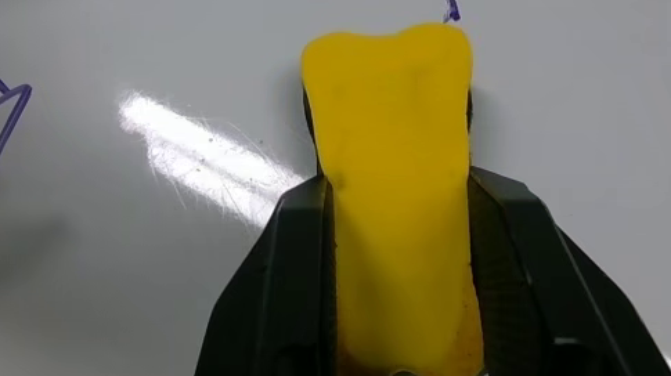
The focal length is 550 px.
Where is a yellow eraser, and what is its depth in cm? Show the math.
Position in the image: (386, 94)
Edges: (385, 37), (401, 371)
Size in the image = √((401 - 385)² + (371 - 37)²) = 334 px
Actual size ≈ 6.4 cm
Distance from the camera = focal length × actual size / size in the image = 550 × 6.4 / 334 = 10.5 cm
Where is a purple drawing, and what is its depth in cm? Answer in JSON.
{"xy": [24, 89], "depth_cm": 14.2}
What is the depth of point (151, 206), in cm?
12.9
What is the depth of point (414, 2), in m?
0.15
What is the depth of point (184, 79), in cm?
14.1
